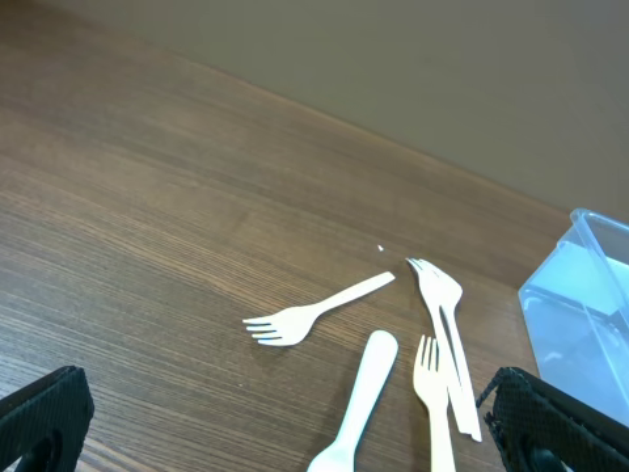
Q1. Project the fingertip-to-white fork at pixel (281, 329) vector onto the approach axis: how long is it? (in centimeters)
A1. approx. 16 cm

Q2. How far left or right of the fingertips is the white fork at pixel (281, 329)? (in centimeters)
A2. left 1 cm

